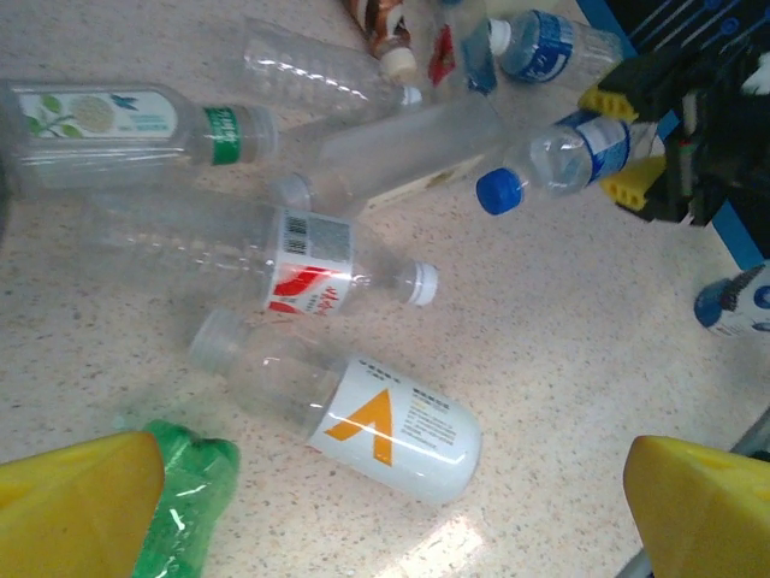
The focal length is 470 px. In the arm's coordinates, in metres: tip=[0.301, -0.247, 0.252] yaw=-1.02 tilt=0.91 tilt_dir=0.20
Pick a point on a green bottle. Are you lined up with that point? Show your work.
Green bottle: at (181, 511)
Where the gripper would land if it went straight down: (245, 463)
Gap right in the image: about -0.036 m
Gap up in the image: about -0.024 m
Image right, in the arm's axes = (cos(yaw), sin(yaw)) = (cos(-1.02), sin(-1.02)) = (0.523, -0.852)
Image up, in the arm's axes = (-sin(yaw), cos(yaw)) = (0.852, 0.523)
Move = gap right * image right + gap up * image up = -0.036 * (0.523, -0.852) + (-0.024) * (0.852, 0.523) = (-0.039, 0.018) m
Goal = tip + move = (0.301, -0.247) + (-0.039, 0.018) = (0.262, -0.229) m
Distance to move = sqrt((-0.039)^2 + 0.018^2) = 0.043 m
Lined up (within 0.02 m)? 0.043 >= 0.02, so no
